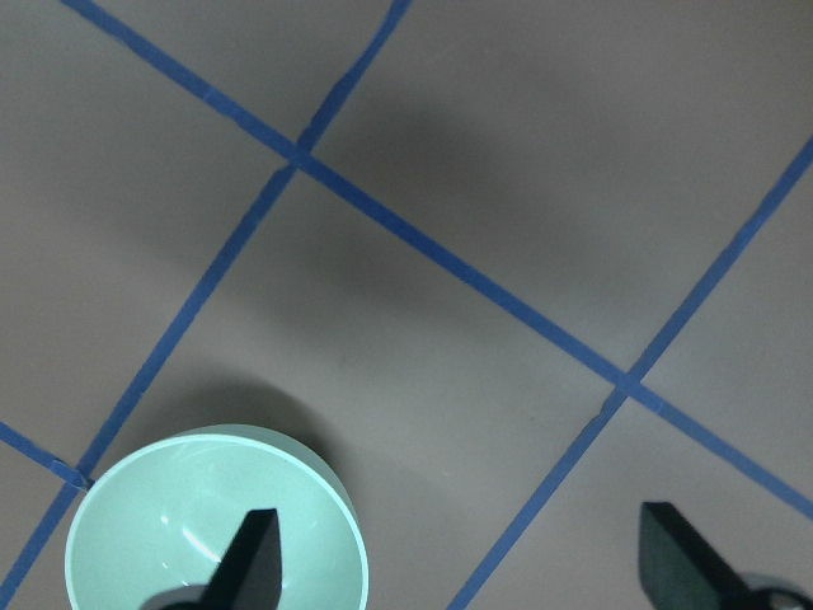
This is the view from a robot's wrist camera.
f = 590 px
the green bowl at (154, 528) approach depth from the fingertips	0.162 m.
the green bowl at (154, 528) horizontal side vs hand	Left.
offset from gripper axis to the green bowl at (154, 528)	0.158 m left and 0.086 m down.
